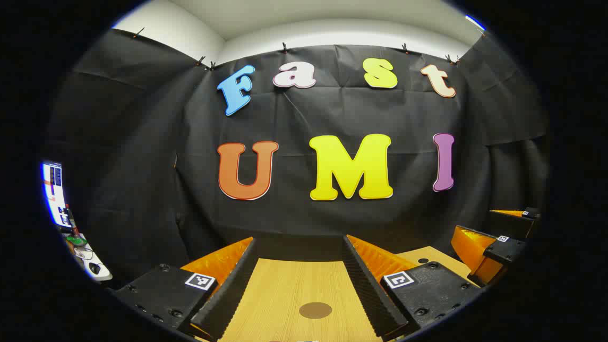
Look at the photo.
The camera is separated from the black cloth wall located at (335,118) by 28.2 inches.
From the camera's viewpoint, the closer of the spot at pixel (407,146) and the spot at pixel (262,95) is the spot at pixel (407,146).
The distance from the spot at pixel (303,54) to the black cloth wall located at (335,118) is 22.3 inches.
